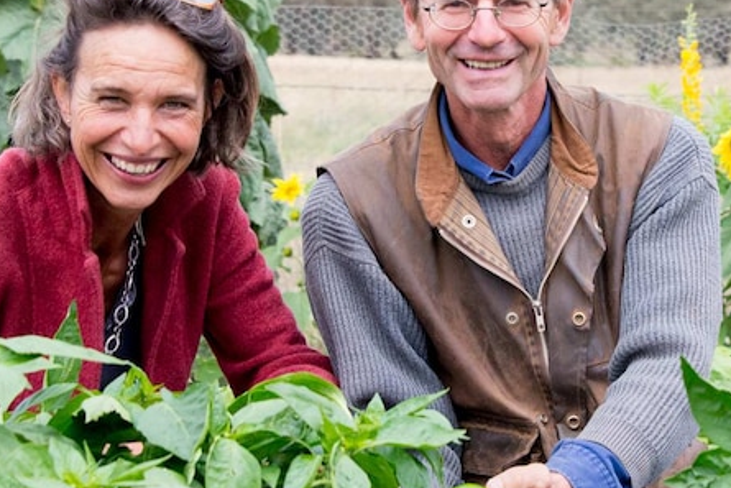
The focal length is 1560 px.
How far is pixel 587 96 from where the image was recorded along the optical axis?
2.57m

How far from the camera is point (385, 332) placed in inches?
95.7

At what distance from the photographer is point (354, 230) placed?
246 cm

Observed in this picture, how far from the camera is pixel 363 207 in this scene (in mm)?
2472

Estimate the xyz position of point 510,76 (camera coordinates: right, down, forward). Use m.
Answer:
(0.22, -0.26, 2.41)

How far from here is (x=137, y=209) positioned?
2507mm

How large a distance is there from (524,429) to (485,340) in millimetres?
152

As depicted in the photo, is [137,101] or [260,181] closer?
[137,101]

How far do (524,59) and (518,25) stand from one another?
0.18ft

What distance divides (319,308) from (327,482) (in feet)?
3.11

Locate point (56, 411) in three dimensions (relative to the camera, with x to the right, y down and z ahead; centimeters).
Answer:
(-32, 17, 162)

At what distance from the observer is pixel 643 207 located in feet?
8.02

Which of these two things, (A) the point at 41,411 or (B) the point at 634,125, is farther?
(B) the point at 634,125

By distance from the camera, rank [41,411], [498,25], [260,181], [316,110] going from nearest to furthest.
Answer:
[41,411] → [498,25] → [260,181] → [316,110]

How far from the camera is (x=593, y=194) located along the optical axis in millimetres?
2454

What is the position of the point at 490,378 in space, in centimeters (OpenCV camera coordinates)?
(19, 21, 242)

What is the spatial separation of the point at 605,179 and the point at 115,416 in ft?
3.48

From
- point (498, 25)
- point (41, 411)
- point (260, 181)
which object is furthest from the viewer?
point (260, 181)

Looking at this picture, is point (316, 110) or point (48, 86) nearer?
point (48, 86)

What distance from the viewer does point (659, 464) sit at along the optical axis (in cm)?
226

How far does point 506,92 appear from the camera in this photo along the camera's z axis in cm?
241

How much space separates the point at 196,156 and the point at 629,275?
755 mm

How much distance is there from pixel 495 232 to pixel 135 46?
2.08ft
